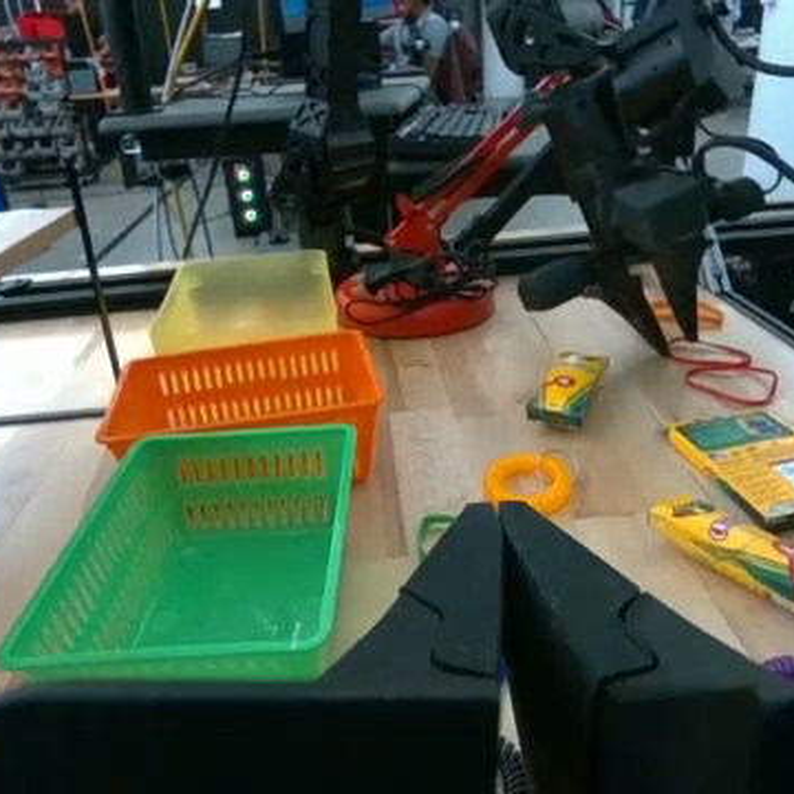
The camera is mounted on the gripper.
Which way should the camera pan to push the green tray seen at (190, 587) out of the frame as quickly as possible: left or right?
right

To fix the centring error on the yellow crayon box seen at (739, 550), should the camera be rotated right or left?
right

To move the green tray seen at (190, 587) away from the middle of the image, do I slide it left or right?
left

